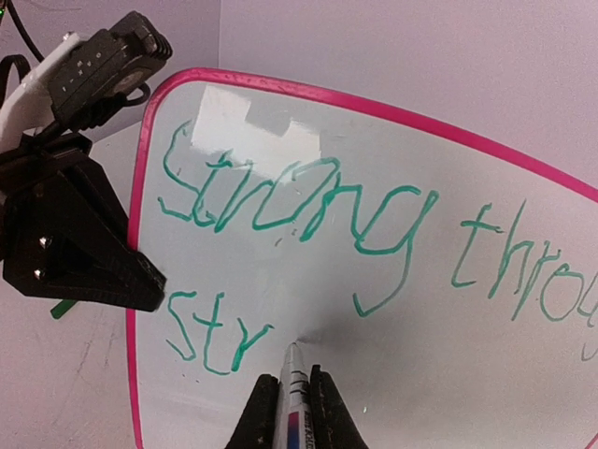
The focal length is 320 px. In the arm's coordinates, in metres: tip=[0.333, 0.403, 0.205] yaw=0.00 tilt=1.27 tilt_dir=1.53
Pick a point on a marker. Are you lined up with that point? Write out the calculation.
Marker: pixel (293, 430)
Where the gripper would land if lowered straight down: (299, 386)
Gap right in the picture ≈ -0.005 m
Gap up in the picture ≈ -0.020 m
Picture right, in the arm's axes = (cos(yaw), sin(yaw)) = (cos(0.00), sin(0.00)) = (1.000, 0.000)
Picture up, in the arm's axes = (-sin(yaw), cos(yaw)) = (0.000, 1.000)
Move = gap right * picture right + gap up * picture up = -0.005 * (1.000, 0.000) + (-0.020) * (0.000, 1.000) = (-0.005, -0.020) m
Goal = tip + move = (0.333, 0.403) + (-0.005, -0.020) = (0.328, 0.383) m
Distance to move = sqrt((-0.005)^2 + (-0.020)^2) = 0.021 m
Lined up (within 0.02 m)? 0.021 >= 0.02, so no
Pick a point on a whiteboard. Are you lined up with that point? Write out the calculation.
Whiteboard: pixel (366, 229)
Where the gripper would land if lowered straight down: (299, 386)
Gap right in the picture ≈ 0.027 m
Gap up in the picture ≈ 0.059 m
Picture right, in the arm's axes = (cos(yaw), sin(yaw)) = (cos(0.00), sin(0.00)) = (1.000, 0.000)
Picture up, in the arm's axes = (-sin(yaw), cos(yaw)) = (0.000, 1.000)
Move = gap right * picture right + gap up * picture up = 0.027 * (1.000, 0.000) + 0.059 * (0.000, 1.000) = (0.027, 0.059) m
Goal = tip + move = (0.333, 0.403) + (0.027, 0.059) = (0.360, 0.462) m
Distance to move = sqrt(0.027^2 + 0.059^2) = 0.065 m
Lined up (within 0.02 m)? 0.065 >= 0.02, so no
